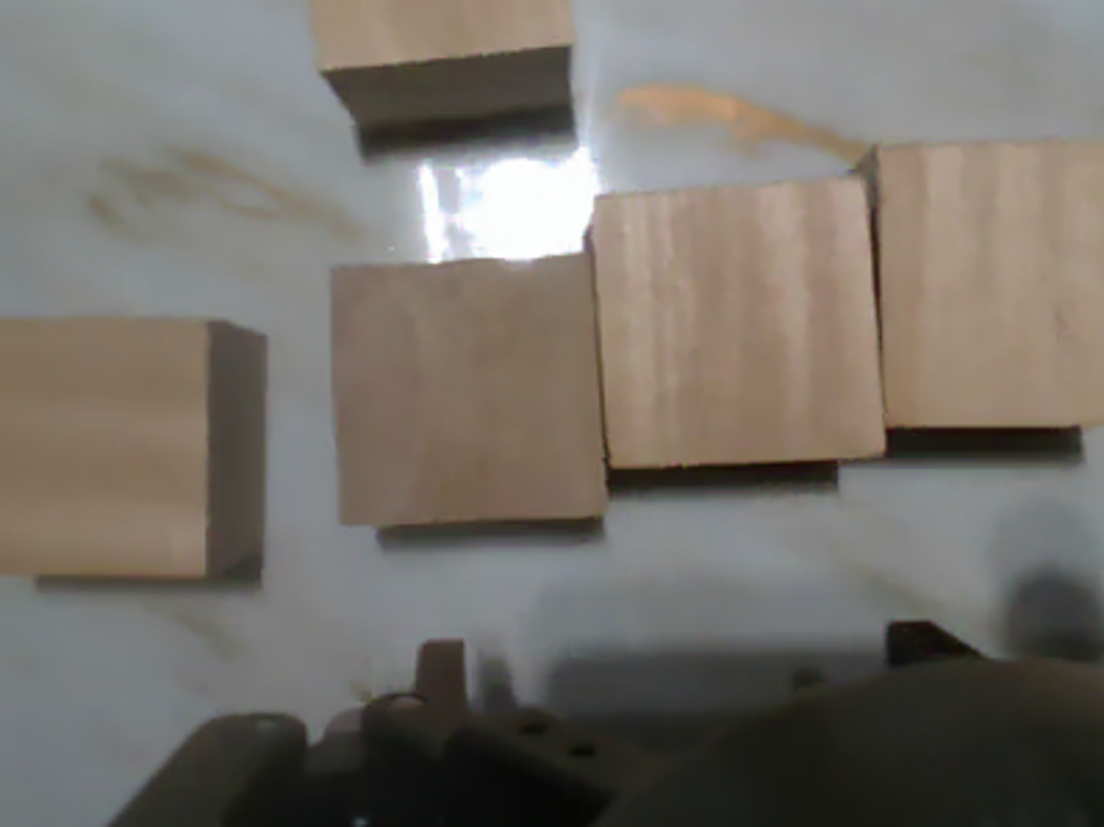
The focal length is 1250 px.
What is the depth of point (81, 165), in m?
0.345
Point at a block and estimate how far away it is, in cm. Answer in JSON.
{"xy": [736, 290], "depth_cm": 27.3}
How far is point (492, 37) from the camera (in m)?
0.274
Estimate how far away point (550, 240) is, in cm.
33.4
